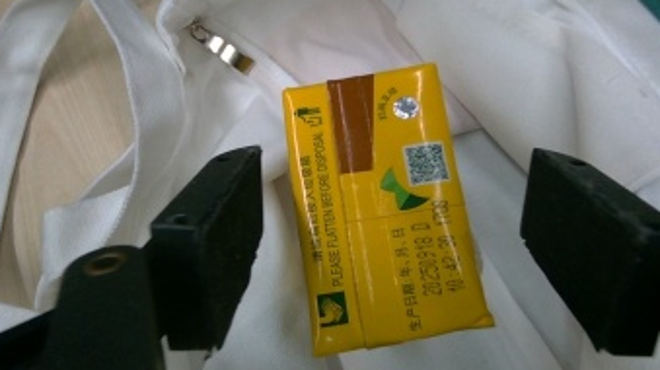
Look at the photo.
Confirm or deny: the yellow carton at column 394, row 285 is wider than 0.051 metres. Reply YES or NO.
NO
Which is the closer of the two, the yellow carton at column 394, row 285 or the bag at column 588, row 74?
yellow carton
